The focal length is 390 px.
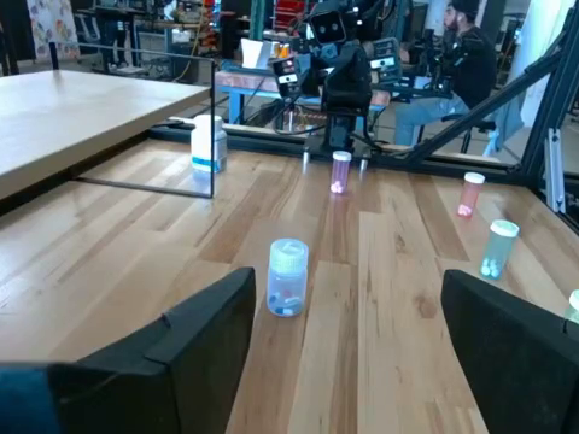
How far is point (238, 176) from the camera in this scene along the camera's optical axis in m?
0.63

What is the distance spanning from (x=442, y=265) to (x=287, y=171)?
0.32 m

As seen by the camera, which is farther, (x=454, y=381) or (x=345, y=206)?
(x=345, y=206)

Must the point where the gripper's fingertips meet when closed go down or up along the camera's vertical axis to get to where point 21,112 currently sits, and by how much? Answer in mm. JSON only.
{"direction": "up", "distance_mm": 99}

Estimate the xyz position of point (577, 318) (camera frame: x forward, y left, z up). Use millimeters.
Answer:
(283, -223, -79)

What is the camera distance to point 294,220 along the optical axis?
1.668 ft

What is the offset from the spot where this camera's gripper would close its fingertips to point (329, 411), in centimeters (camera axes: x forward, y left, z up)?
(15.0, -0.8, -11.0)

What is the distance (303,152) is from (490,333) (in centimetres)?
66.4

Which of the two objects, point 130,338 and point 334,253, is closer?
point 130,338

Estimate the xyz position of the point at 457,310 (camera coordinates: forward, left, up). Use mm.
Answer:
(93, -42, -23)

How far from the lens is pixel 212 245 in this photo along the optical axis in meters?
0.44

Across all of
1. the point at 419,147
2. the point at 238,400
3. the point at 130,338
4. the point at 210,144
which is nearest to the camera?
the point at 130,338

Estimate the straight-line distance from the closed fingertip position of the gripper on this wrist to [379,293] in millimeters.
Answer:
282

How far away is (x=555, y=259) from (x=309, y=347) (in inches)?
13.75

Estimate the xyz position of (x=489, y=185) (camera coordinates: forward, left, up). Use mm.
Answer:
(687, -366, 59)

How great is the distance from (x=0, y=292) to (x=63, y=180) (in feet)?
0.84

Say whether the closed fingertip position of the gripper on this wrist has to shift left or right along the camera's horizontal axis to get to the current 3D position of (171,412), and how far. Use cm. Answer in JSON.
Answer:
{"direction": "left", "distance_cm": 3.7}

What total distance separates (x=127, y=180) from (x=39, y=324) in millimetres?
302

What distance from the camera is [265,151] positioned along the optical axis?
2.453ft

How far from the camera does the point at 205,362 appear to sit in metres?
0.07

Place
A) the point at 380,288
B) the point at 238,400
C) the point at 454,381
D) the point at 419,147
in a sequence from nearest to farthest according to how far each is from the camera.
the point at 238,400, the point at 454,381, the point at 380,288, the point at 419,147

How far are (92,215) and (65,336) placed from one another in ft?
0.68

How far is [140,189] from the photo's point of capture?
0.56 m

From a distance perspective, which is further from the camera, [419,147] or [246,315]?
[419,147]

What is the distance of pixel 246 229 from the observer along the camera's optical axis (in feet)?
1.56

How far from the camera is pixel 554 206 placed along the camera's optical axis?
0.60 m

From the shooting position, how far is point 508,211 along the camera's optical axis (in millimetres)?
583
